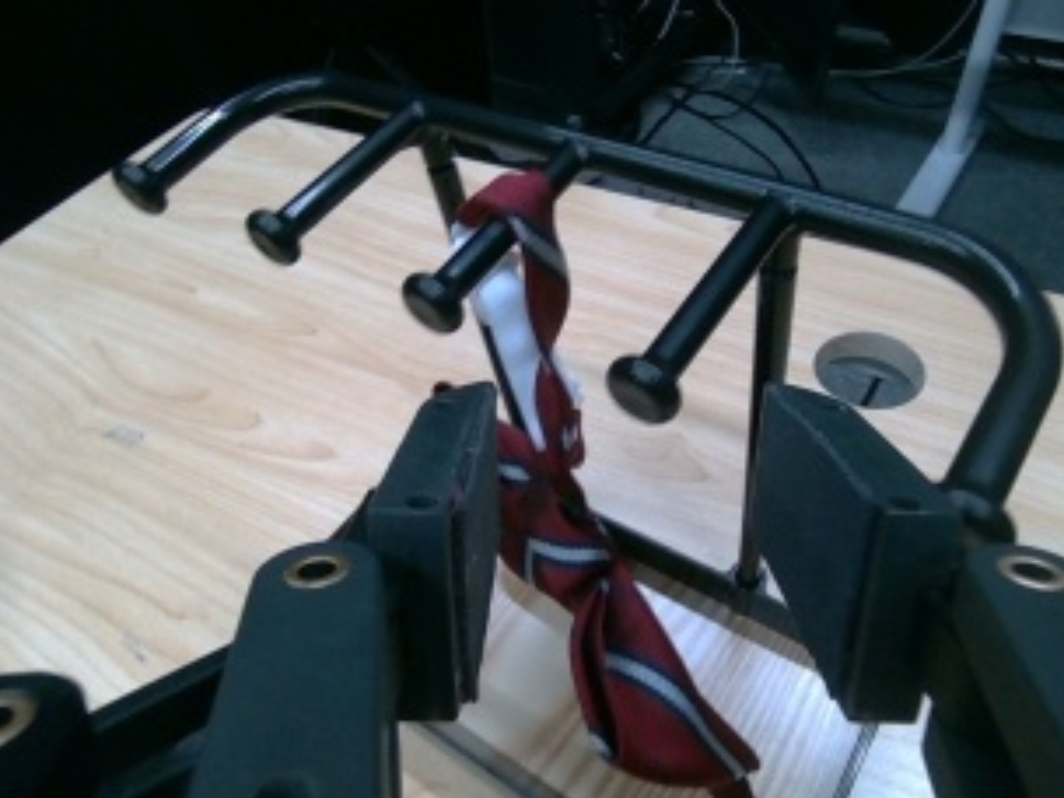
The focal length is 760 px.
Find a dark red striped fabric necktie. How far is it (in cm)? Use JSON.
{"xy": [663, 736], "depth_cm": 16.2}
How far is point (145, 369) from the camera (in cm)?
41.6
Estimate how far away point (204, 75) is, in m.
1.140
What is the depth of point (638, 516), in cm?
31.9
